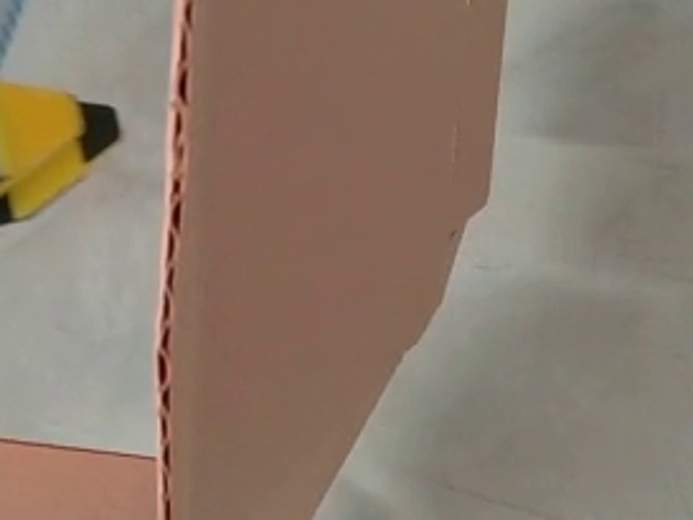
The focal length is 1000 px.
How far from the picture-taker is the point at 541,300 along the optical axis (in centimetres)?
36.3

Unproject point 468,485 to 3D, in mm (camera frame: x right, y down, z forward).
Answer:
(41, 79, 362)

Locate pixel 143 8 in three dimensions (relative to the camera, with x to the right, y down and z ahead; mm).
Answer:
(-127, -158, 616)

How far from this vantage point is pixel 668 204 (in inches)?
13.46

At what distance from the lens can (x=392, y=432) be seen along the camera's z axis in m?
0.391

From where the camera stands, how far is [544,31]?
395 millimetres

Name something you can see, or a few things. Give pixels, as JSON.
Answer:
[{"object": "paper box", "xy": [333, 138]}]

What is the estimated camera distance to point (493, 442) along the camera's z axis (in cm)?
36.0

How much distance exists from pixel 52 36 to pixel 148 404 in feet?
1.069

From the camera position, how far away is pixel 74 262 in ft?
1.937

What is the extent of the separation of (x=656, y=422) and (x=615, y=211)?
0.072 meters

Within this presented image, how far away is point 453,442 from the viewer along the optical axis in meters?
0.371

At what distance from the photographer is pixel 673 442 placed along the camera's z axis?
0.319m
